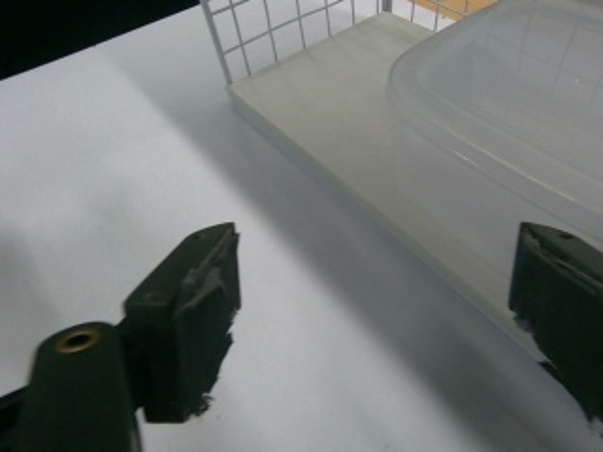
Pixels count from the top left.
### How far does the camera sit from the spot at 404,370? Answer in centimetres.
16.7 cm.

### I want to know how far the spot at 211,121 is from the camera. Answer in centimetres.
29.2 cm.

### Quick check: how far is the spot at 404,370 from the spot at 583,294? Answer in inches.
4.3 in.

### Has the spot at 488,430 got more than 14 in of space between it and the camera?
Nope.

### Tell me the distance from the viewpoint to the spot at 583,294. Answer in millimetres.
70 mm.

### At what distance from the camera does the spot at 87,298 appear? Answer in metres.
0.215 m.

